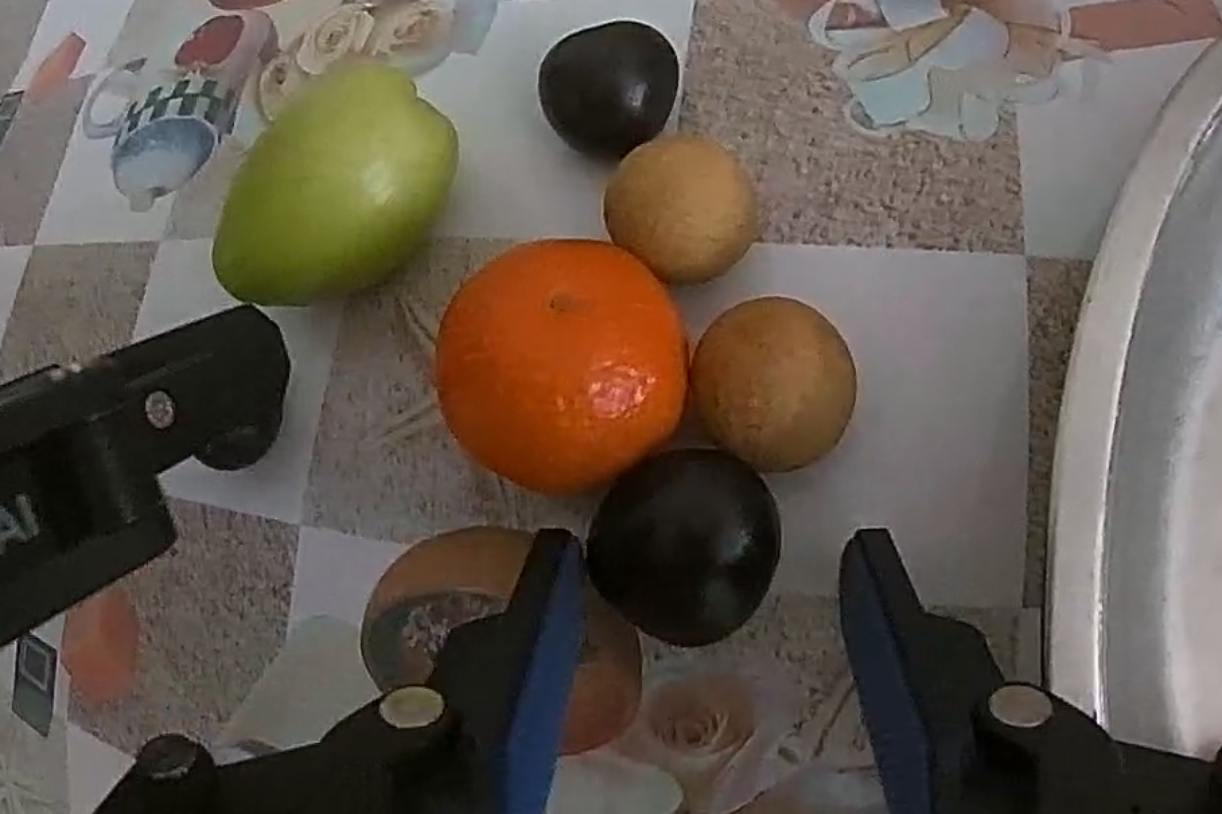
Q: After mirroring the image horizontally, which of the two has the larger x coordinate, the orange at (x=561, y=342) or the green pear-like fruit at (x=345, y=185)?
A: The green pear-like fruit.
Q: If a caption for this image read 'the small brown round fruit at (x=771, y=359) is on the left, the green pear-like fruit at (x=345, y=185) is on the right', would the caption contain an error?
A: Yes.
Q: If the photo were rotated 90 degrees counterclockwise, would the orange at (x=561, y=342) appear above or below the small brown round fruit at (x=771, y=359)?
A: Below.
